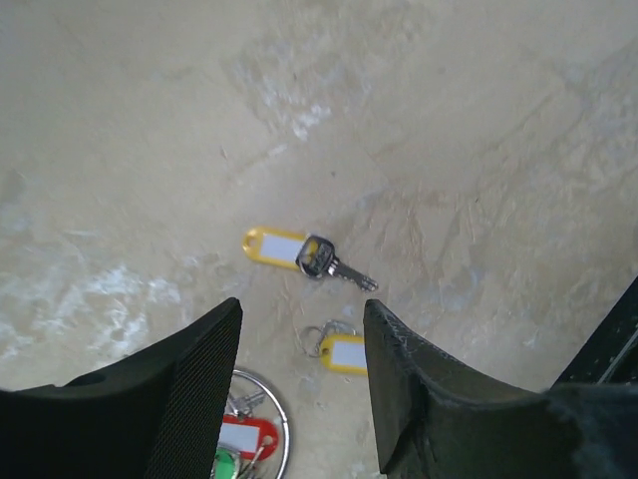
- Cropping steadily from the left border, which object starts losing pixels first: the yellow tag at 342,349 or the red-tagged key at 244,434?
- the red-tagged key
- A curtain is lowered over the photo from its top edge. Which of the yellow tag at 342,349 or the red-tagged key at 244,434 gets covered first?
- the yellow tag
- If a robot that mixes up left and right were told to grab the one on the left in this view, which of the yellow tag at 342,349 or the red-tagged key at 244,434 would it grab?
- the yellow tag
